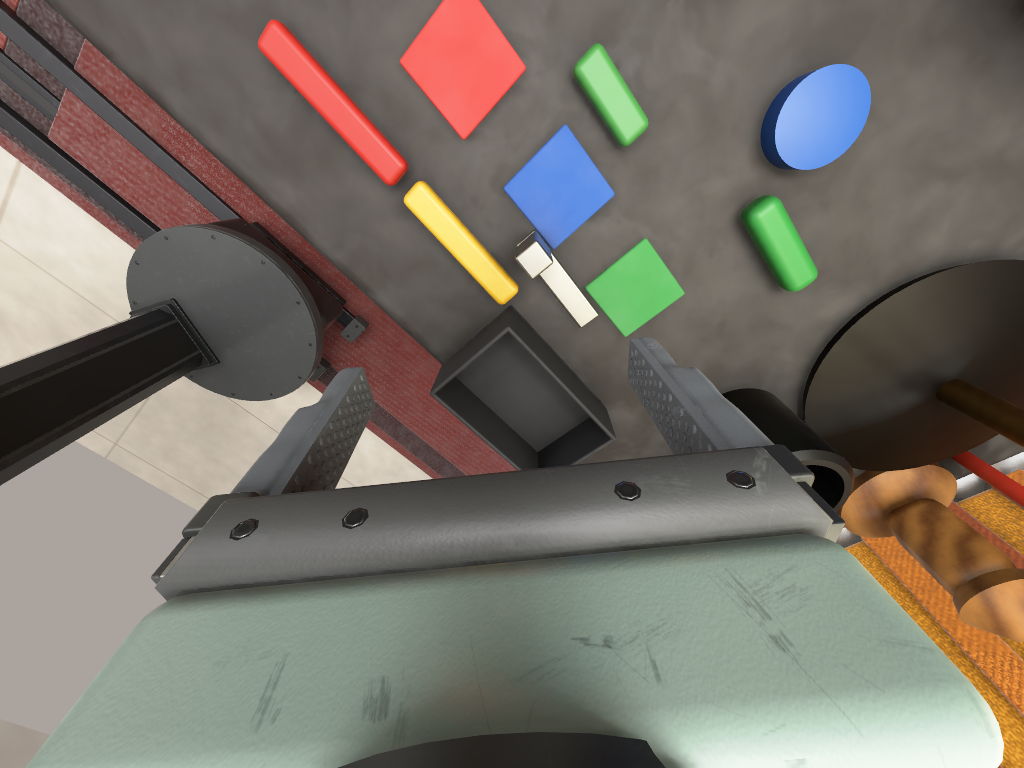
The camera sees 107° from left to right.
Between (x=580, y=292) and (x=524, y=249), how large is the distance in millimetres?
76

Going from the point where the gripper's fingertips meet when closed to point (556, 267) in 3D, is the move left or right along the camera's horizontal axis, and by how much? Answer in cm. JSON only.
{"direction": "right", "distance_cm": 4.2}

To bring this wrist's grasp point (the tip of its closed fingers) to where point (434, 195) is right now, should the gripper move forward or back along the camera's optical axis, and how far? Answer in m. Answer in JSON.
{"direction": "forward", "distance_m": 0.117}

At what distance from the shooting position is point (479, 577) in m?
0.06

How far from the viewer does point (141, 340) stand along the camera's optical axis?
0.77 m

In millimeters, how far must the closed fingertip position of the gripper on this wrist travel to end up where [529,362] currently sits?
191

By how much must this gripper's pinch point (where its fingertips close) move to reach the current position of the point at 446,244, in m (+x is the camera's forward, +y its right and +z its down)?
(0.131, -0.045, -0.103)

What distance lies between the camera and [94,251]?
1.04 m

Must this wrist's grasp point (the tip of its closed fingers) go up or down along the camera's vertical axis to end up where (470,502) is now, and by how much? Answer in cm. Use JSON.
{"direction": "down", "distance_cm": 2.7}

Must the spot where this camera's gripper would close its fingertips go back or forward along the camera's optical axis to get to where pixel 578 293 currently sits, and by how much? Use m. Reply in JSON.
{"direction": "forward", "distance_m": 0.154}

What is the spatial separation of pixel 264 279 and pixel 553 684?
97.3cm

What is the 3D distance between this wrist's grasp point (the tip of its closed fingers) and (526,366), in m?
0.19

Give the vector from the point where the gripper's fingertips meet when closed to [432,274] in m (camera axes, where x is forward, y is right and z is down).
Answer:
(0.156, -0.061, -0.087)

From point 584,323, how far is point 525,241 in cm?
8.8

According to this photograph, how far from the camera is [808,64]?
24.6 cm

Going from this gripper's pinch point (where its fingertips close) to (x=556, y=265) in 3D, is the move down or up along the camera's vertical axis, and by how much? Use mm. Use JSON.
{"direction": "up", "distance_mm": 91}

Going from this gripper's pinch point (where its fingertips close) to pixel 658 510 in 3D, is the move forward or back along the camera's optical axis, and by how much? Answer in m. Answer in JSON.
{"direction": "back", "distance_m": 0.098}

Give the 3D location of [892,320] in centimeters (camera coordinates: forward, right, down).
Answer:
(30.9, 30.8, -5.1)

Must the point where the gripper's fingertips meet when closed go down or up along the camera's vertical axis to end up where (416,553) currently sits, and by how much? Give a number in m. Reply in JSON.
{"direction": "down", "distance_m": 0.033}

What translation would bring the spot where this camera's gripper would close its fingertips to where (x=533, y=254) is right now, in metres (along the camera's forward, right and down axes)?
(0.097, 0.020, -0.084)
